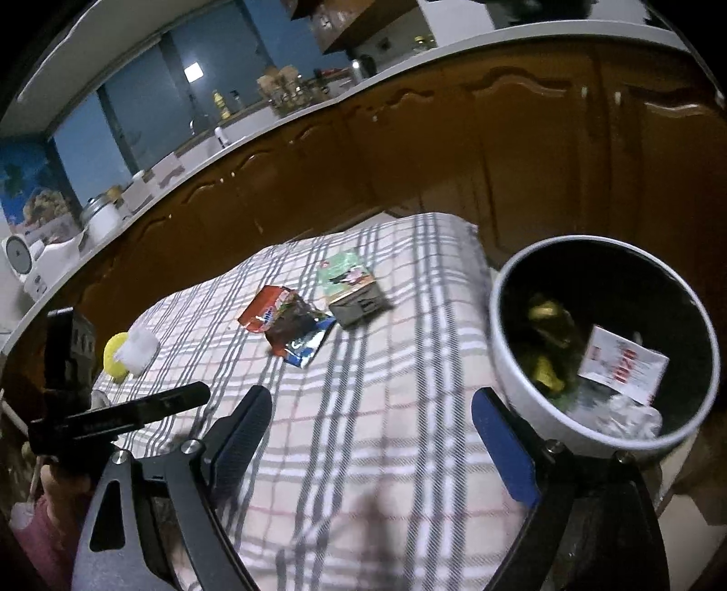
* **the green box at (352,287) grasp width:** 4.9 cm
* **distant one of the bin at (508,377), the white wad at (136,347):** The white wad
